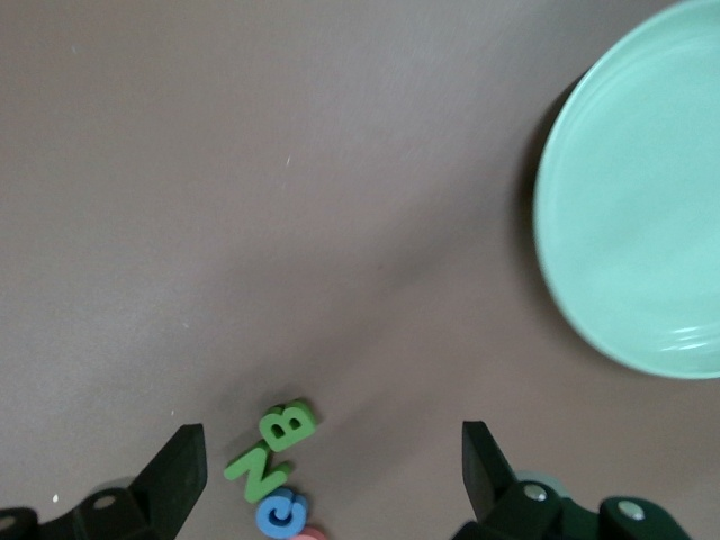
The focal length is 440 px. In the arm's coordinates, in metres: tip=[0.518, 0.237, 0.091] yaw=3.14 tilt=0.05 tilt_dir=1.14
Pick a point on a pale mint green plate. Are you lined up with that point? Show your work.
Pale mint green plate: pixel (628, 188)
Where the gripper would land: (346, 343)
Offset right in the image ≈ 0.161 m
Offset up in the image ≈ 0.089 m
Image right, in the arm's axes = (cos(yaw), sin(yaw)) = (cos(3.14), sin(3.14)) = (-1.000, 0.002)
Image up, in the arm's axes = (-sin(yaw), cos(yaw)) = (-0.002, -1.000)
Move = offset right × image right + offset up × image up = 0.161 × (-1.000, 0.002) + 0.089 × (-0.002, -1.000) = (-0.161, -0.089) m
New position = tip + move = (0.518, 0.237) + (-0.161, -0.089) = (0.357, 0.148) m
Length of the move = √((-0.161)² + (-0.089)²) = 0.184 m
Lined up (within 0.02 m)? 0.184 ≥ 0.02, so no
